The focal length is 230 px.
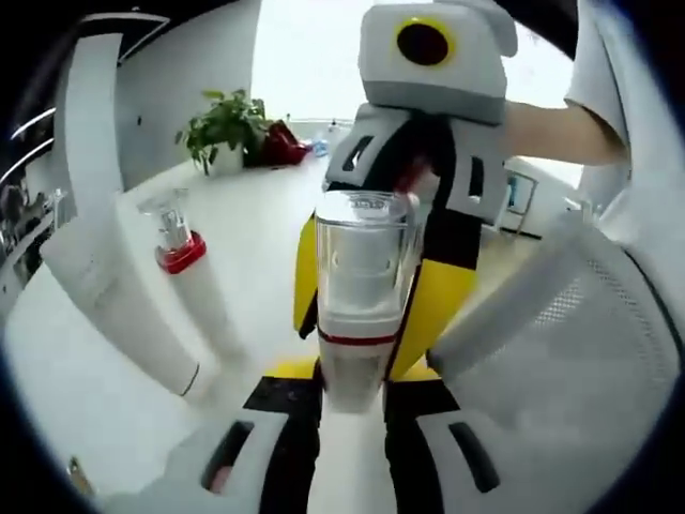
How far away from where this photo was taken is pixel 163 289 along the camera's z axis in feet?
0.833

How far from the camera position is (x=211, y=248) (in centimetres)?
34.7

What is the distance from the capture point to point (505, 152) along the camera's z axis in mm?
83

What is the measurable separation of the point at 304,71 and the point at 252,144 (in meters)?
1.644

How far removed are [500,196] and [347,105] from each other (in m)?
2.258

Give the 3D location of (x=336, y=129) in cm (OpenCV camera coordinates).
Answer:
(-6.4, -76.4, 120.5)

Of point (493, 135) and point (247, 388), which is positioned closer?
point (493, 135)

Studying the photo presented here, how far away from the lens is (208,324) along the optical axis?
15.7cm

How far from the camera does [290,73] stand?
161.3cm

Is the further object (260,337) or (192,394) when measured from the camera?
(260,337)

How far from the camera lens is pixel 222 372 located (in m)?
0.180

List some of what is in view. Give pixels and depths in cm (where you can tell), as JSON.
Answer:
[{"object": "white tube", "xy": [139, 311]}, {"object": "potted plant", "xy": [225, 129], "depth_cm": 59.6}, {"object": "white bottle", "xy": [364, 281], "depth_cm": 6.4}, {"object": "red-collared bottle", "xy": [177, 244], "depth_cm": 12.2}, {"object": "white mesh basket", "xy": [583, 353]}, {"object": "clear cap", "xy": [364, 241]}]

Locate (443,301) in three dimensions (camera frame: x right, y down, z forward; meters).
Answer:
(0.033, 0.015, 0.072)

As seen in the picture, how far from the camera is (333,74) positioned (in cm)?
163.0

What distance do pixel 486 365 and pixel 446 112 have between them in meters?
0.251

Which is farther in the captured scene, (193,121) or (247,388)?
(193,121)

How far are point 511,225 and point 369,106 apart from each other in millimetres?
2968

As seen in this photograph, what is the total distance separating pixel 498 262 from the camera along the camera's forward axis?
182.7cm
